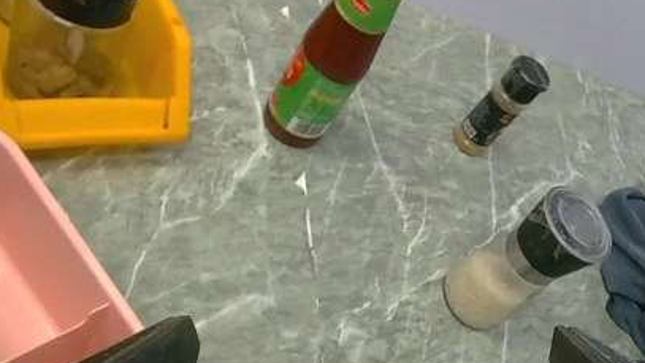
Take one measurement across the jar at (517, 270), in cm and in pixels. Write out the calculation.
Actual size ~ 13.9 cm
Edges: (458, 317), (596, 209)
Apparent size = sqrt((596 - 458)**2 + (317 - 209)**2) = 175 px
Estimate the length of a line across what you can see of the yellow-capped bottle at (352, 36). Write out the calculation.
Actual size ~ 4.7 cm
Edges: (317, 16), (376, 50)
Apparent size = sqrt((376 - 317)**2 + (50 - 16)**2) = 68 px
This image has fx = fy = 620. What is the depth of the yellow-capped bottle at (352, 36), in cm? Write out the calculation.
Depth = focal length * actual size / apparent size = 620 * 4.7 / 68 = 42.9 cm
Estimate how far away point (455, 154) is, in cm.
61.9
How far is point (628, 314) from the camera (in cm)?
62.9
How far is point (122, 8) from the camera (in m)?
0.356
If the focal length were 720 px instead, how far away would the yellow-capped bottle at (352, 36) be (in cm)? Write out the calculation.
Depth = focal length * actual size / apparent size = 720 * 4.7 / 68 = 49.8 cm
